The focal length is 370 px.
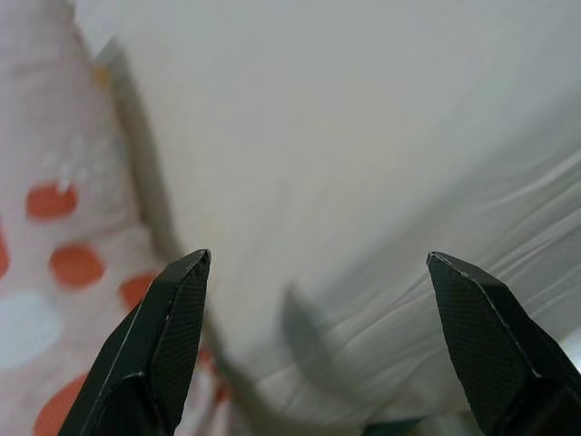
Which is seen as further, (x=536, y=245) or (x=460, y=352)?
(x=536, y=245)

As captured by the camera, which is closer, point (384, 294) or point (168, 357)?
point (168, 357)

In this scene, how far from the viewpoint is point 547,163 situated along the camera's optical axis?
154mm

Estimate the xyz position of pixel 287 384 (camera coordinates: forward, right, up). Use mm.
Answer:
(190, -1, -88)

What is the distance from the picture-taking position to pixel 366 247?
171 mm

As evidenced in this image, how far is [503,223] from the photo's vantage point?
0.529ft

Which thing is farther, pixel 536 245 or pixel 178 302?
pixel 536 245

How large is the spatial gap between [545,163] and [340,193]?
8.7cm

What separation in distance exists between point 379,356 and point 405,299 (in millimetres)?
32

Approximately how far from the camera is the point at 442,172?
0.162 m

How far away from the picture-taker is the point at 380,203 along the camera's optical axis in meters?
0.169

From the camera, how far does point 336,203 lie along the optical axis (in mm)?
179

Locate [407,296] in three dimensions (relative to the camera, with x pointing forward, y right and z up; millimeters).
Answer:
(169, 54, -38)

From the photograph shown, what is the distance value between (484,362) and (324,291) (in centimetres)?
10.1

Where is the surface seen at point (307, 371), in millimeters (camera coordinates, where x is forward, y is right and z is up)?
(187, 9, -80)

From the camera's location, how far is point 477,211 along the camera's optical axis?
161mm

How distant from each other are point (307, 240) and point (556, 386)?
0.126 meters

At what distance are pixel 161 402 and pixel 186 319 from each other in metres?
0.020

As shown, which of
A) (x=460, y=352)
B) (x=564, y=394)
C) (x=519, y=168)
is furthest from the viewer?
(x=519, y=168)

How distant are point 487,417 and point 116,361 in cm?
7.8

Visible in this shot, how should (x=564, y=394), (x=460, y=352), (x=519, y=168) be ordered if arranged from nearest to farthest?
(x=564, y=394) < (x=460, y=352) < (x=519, y=168)

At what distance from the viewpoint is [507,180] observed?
6.16 inches

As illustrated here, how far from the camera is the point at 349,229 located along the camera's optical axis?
0.174 meters
